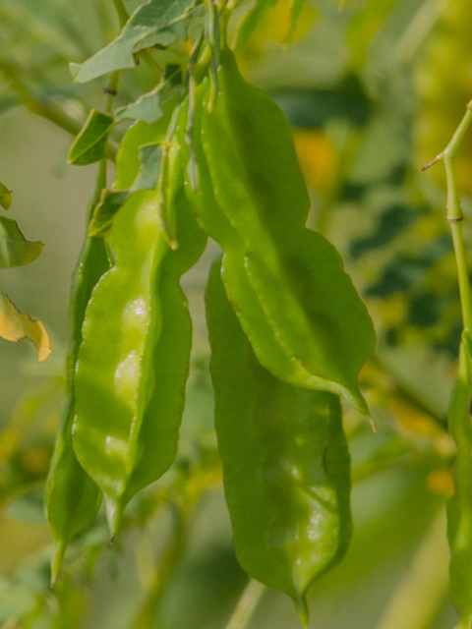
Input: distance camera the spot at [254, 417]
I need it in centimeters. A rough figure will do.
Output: 22 cm
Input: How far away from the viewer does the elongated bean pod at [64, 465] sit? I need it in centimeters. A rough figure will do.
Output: 22 cm
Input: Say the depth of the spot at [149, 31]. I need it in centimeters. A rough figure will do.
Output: 20 cm
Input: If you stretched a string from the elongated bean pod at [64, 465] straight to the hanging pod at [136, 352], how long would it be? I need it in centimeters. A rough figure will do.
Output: 3 cm
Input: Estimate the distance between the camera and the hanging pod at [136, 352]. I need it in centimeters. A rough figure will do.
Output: 22 cm
